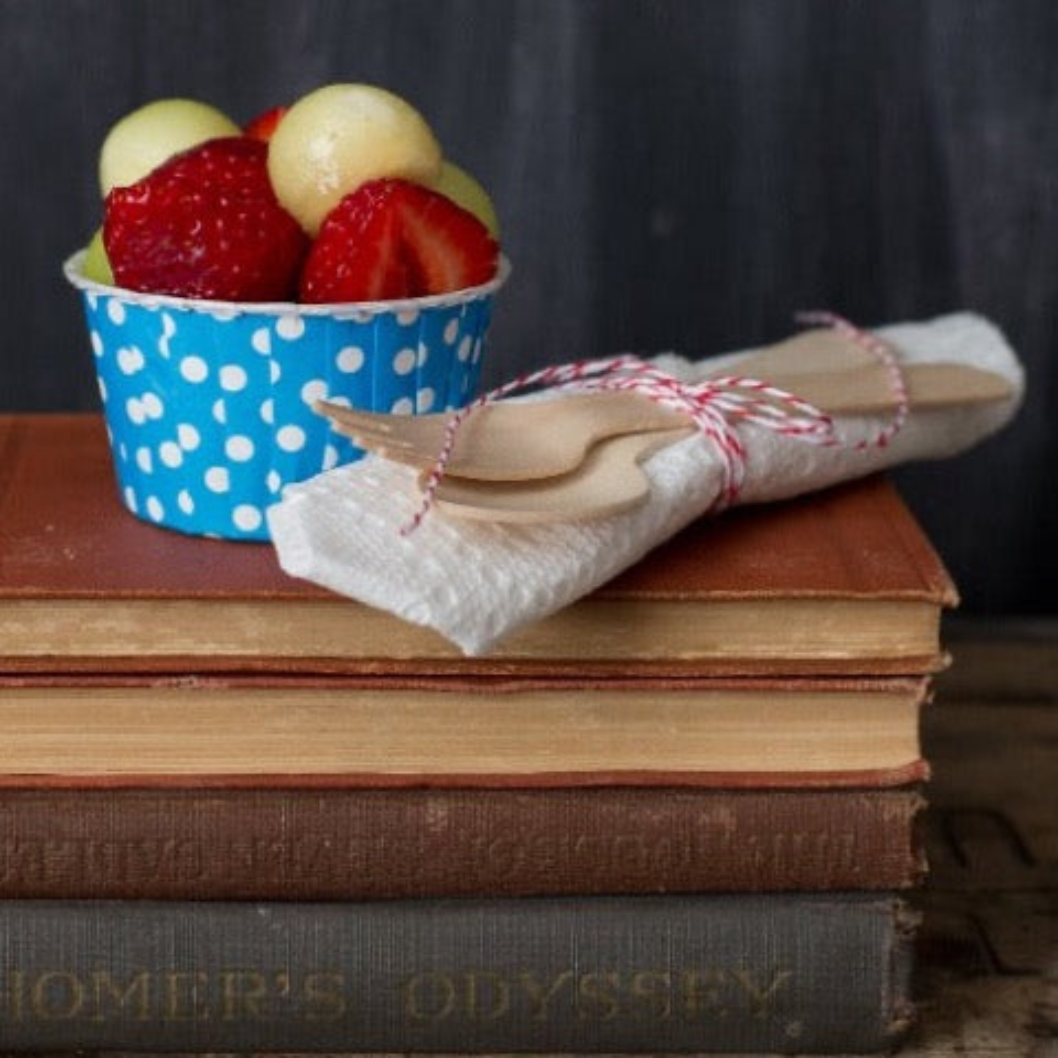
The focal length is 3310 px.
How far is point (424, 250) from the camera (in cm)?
66.4
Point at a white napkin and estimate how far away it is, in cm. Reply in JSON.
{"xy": [594, 552], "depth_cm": 62.7}
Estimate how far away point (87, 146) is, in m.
0.897
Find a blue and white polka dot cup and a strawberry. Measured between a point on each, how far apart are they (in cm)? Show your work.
Blue and white polka dot cup: pixel (263, 391), depth ~ 66.8 cm
Strawberry: pixel (206, 228), depth ~ 66.0 cm
Difference across the image ~ 3.4 cm
Depth difference = 66.8 - 66.0 = 0.8 cm
Straight-line distance = sqrt(difference across the image**2 + depth difference**2) = sqrt(3.4**2 + 0.8**2) = 3.5 cm
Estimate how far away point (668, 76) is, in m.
0.895
